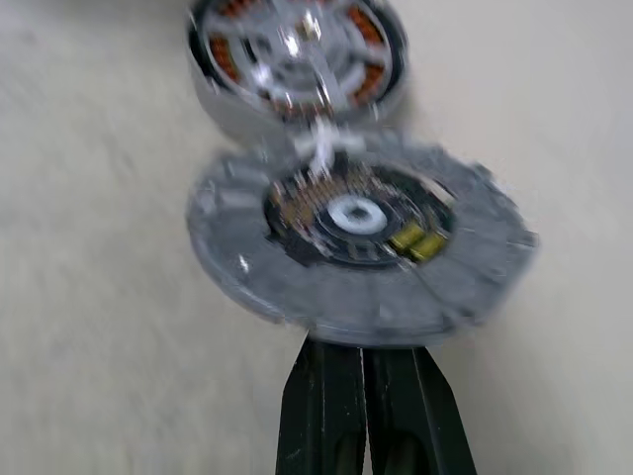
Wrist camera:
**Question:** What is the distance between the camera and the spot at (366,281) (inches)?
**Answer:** I'd estimate 3.2 in.

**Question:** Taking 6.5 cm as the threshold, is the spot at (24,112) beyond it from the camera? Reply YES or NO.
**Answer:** YES

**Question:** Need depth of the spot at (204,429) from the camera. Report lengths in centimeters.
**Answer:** Roughly 11.3 cm from the viewpoint.

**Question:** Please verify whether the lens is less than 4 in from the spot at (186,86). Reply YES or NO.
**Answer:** NO

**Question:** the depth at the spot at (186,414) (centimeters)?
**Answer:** Roughly 11.4 cm.

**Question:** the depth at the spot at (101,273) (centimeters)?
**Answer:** 13.0 cm, roughly.

